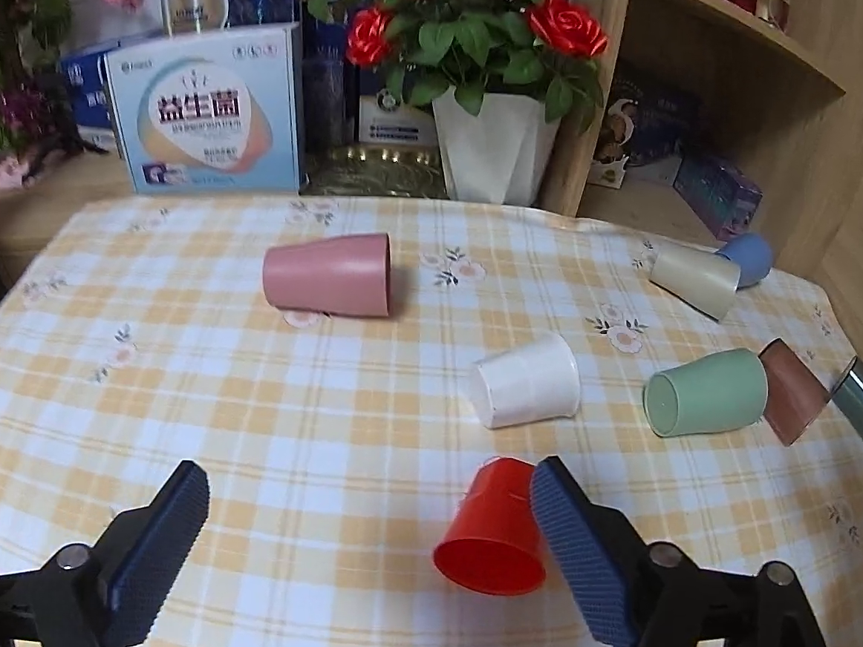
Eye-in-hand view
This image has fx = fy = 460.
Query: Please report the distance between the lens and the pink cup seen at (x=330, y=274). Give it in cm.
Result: 37 cm.
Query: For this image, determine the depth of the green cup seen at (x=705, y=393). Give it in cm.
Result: 29 cm.
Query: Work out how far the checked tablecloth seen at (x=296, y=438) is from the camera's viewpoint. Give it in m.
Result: 0.32 m.
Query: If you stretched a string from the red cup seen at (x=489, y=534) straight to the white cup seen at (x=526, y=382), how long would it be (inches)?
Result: 5 in.
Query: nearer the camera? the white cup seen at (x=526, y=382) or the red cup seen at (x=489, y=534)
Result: The red cup.
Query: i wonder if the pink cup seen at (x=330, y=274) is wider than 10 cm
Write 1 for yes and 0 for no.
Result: 0
